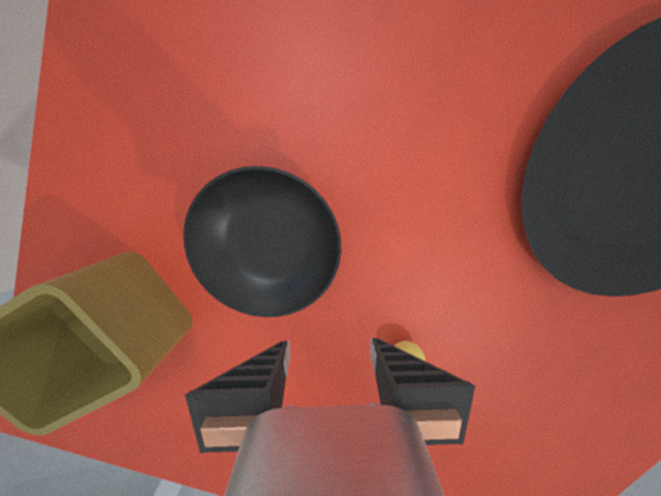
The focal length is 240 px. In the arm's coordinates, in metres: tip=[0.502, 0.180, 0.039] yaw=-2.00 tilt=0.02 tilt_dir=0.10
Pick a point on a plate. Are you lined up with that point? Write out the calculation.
Plate: at (602, 174)
Spot straight below the gripper: (329, 284)
Offset right in the picture ≈ 0.277 m
Offset up in the picture ≈ 0.103 m
Picture right, in the arm's axes = (cos(yaw), sin(yaw)) = (cos(-2.00), sin(-2.00)) = (-0.416, -0.909)
Picture up, in the arm's axes = (-sin(yaw), cos(yaw)) = (0.909, -0.416)
Move = offset right × picture right + offset up × picture up = 0.277 × (-0.416, -0.909) + 0.103 × (0.909, -0.416) = (-0.022, -0.295) m
New position = tip + move = (0.502, 0.180) + (-0.022, -0.295) = (0.480, -0.115) m
Length of the move = √((-0.022)² + (-0.295)²) = 0.296 m
Lined up (within 0.02 m)? 0.296 ≥ 0.02, so no
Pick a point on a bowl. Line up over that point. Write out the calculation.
Bowl: at (262, 241)
Spot straight below the gripper: (329, 284)
Offset right in the picture ≈ -0.072 m
Offset up in the picture ≈ 0.039 m
Picture right, in the arm's axes = (cos(yaw), sin(yaw)) = (cos(-2.00), sin(-2.00)) = (-0.416, -0.909)
Picture up, in the arm's axes = (-sin(yaw), cos(yaw)) = (0.909, -0.416)
Move = offset right × picture right + offset up × picture up = -0.072 × (-0.416, -0.909) + 0.039 × (0.909, -0.416) = (0.065, 0.049) m
New position = tip + move = (0.502, 0.180) + (0.065, 0.049) = (0.567, 0.229) m
Length of the move = √(0.065² + 0.049²) = 0.081 m
Already lined up (within 0.02 m)? 0.081 ≥ 0.02, so no
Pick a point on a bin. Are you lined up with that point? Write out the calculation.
Bin: at (69, 357)
Spot straight below the gripper: (329, 284)
Offset right in the picture ≈ -0.302 m
Offset up in the picture ≈ -0.090 m
Picture right, in the arm's axes = (cos(yaw), sin(yaw)) = (cos(-2.00), sin(-2.00)) = (-0.416, -0.909)
Picture up, in the arm's axes = (-sin(yaw), cos(yaw)) = (0.909, -0.416)
Move = offset right × picture right + offset up × picture up = -0.302 × (-0.416, -0.909) + (-0.090) × (0.909, -0.416) = (0.044, 0.312) m
New position = tip + move = (0.502, 0.180) + (0.044, 0.312) = (0.546, 0.492) m
Length of the move = √(0.044² + 0.312²) = 0.315 m
Lined up (within 0.02 m)? 0.315 ≥ 0.02, so no
